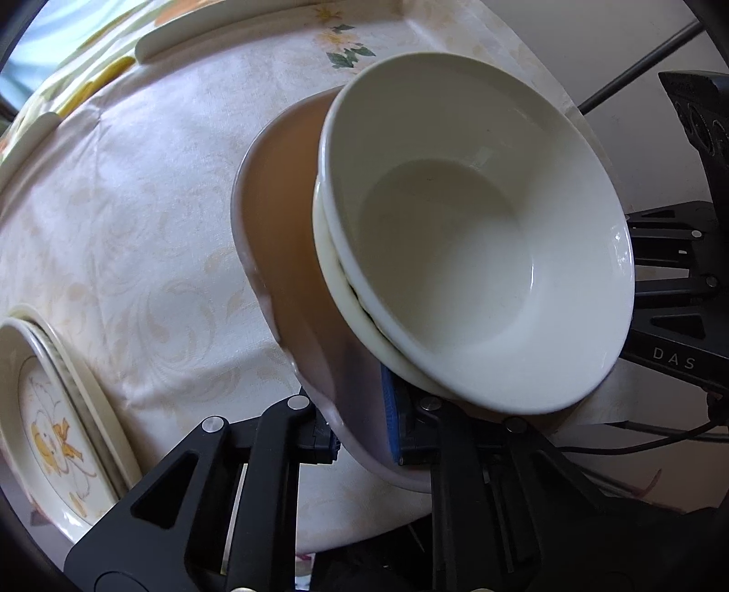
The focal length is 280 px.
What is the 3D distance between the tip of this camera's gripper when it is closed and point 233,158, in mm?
124

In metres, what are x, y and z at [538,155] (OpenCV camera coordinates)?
(0.073, -0.053, 0.094)

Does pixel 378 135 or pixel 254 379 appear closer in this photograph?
pixel 378 135

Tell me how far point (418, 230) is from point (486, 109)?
0.189 feet

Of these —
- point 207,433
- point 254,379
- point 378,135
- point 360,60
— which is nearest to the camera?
point 207,433

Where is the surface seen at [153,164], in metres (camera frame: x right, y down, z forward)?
(-0.128, -0.070, 0.123)

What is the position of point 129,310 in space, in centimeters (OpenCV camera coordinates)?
(-12.7, 1.6, 11.1)

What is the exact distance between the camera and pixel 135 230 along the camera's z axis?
11.7cm

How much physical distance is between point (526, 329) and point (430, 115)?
0.089 meters

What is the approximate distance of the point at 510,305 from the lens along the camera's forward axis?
0.334 ft

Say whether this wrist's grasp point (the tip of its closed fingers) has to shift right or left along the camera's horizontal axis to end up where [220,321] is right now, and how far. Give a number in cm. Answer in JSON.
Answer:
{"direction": "left", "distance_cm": 6.8}

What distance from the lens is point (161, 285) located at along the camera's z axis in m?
0.116

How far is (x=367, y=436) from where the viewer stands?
7.2cm

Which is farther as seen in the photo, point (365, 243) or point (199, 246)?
point (199, 246)

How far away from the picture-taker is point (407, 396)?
0.257ft

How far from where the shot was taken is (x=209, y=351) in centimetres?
11.6

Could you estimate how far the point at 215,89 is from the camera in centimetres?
13.5

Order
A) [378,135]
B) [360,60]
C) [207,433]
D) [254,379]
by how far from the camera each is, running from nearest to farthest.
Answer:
[207,433], [378,135], [254,379], [360,60]

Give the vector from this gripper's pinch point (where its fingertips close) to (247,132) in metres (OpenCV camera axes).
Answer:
(-0.067, -0.119, 0.004)

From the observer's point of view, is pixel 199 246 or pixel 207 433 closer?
pixel 207 433

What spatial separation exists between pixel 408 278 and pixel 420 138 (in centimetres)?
5.6

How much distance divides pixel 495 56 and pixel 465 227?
146 mm

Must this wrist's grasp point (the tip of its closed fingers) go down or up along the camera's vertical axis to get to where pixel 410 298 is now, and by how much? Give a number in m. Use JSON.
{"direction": "up", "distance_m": 0.028}

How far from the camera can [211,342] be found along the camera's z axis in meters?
0.117

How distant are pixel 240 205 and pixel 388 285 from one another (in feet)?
0.182

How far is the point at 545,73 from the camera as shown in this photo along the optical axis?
0.360 ft
